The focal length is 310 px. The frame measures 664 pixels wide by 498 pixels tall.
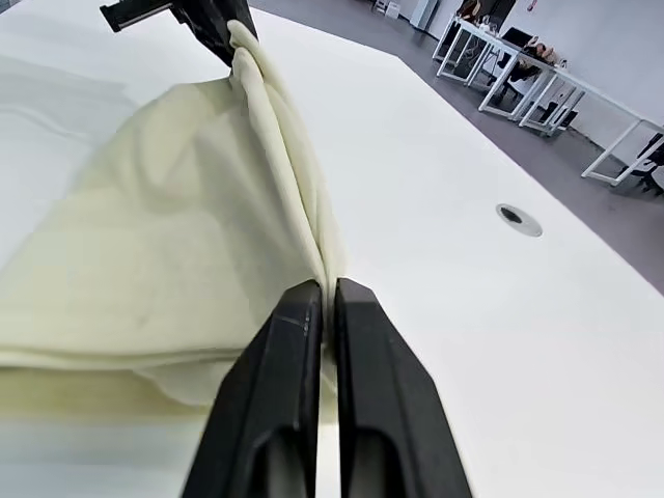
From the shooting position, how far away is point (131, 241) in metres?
0.160

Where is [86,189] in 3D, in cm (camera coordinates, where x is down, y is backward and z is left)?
(-4.3, -17.7, 13.8)

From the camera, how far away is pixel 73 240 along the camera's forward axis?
0.510 ft

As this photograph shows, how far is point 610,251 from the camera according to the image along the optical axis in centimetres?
39.7

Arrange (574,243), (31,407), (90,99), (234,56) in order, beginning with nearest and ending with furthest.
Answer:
(31,407)
(234,56)
(90,99)
(574,243)

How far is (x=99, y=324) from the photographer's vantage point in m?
0.134

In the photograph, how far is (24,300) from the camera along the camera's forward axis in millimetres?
132

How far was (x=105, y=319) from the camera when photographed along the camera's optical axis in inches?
5.34

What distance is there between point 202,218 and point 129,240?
3.7cm

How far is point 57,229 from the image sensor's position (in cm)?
15.8

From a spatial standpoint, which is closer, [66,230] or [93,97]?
[66,230]

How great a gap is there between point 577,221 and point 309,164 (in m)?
0.462

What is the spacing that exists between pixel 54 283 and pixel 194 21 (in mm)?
207

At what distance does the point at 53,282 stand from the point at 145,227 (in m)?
0.046

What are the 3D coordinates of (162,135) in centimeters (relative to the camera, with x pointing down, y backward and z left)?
(-8.0, -19.3, 10.3)

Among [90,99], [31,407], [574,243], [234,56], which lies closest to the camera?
[31,407]

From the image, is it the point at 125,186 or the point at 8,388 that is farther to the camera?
the point at 125,186

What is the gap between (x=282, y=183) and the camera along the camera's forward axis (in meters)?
0.111

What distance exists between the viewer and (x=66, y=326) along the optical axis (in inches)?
5.12

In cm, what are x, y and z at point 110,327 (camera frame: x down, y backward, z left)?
(2.6, -13.4, 9.4)

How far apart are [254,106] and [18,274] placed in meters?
0.128

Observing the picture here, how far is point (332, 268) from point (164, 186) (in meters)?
0.133

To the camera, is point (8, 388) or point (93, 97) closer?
point (8, 388)
